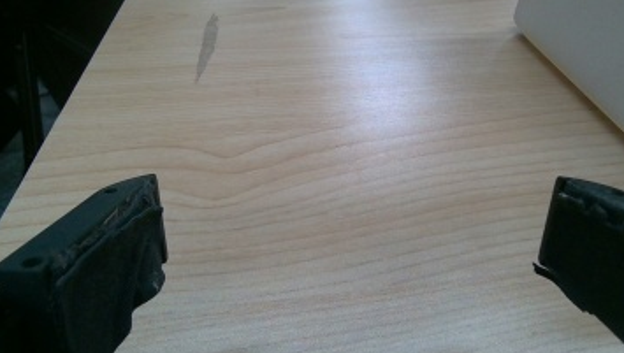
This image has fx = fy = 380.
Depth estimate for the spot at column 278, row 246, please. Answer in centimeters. Maybe 14.2 centimeters.
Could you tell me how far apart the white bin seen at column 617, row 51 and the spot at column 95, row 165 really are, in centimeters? Roughly 23.9 centimeters in a straight line.
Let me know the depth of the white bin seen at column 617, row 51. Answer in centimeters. 16.8 centimeters.
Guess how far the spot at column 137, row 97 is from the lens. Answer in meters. The camera is 0.212 meters from the spot at column 137, row 97.
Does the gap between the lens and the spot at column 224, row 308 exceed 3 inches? yep
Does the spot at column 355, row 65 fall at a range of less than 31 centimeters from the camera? yep
